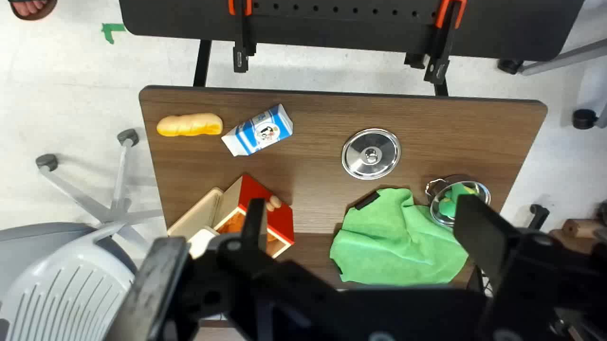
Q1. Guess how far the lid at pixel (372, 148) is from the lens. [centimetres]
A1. ~57.0 centimetres

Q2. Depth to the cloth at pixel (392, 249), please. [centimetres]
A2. ~67.2 centimetres

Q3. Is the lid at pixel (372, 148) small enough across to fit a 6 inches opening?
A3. yes

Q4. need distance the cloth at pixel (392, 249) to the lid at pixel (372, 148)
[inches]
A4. ~8.8 inches

